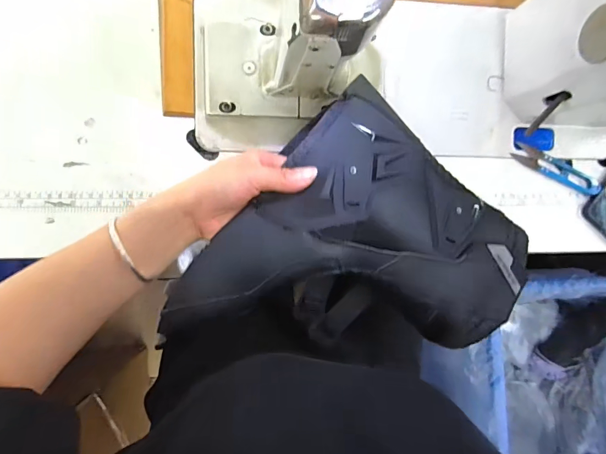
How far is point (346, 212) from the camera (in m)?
0.336
